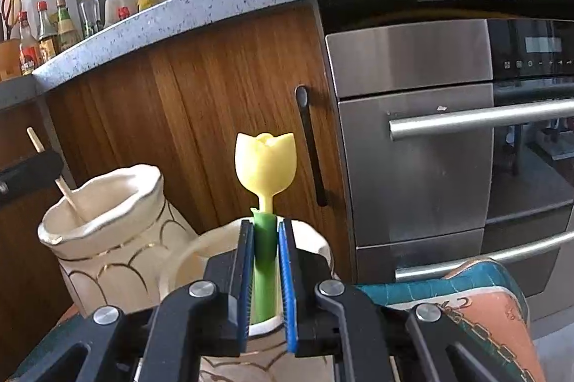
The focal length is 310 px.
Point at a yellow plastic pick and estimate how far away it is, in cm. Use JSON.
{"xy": [265, 160], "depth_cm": 13.1}
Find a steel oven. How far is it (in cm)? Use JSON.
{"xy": [493, 138], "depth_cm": 30.8}
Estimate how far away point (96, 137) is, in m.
0.441
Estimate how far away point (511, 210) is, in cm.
33.5
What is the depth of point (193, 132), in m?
0.398
